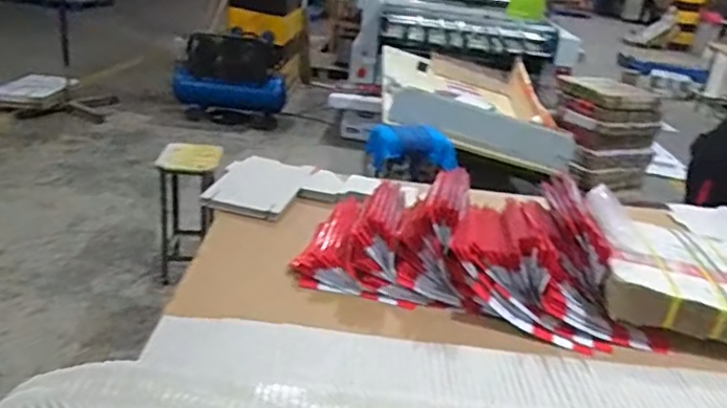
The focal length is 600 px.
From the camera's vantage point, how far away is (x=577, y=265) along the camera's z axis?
137.1 centimetres

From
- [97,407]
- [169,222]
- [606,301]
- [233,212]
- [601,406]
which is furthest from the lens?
[169,222]

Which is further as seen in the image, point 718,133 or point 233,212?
point 718,133

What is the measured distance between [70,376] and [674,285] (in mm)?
1200

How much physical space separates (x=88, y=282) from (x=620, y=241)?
1.909 m

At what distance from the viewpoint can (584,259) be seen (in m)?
1.364

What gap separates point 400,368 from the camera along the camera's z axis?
1160 millimetres

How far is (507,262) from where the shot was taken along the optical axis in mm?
1358

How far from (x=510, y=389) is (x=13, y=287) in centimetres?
188.8

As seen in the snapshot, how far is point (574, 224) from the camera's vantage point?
1402 mm

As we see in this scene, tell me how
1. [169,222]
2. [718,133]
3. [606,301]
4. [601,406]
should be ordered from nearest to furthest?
[601,406]
[606,301]
[718,133]
[169,222]

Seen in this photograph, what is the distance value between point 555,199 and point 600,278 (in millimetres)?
298

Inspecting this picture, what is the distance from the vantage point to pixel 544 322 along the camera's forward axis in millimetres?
1330

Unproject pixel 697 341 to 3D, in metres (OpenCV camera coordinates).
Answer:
(0.734, 0.303, 1.326)

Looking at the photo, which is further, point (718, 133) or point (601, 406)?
point (718, 133)

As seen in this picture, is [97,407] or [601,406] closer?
[97,407]

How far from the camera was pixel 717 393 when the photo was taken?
116.5 centimetres

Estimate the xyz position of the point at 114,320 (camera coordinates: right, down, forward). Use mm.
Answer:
(-917, 430, 2244)

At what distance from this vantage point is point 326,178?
6.096ft

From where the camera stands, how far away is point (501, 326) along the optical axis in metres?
1.324

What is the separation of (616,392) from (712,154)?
1.330 m

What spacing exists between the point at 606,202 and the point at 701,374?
0.421 meters

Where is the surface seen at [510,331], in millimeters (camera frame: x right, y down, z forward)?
(319, 279, 1314)
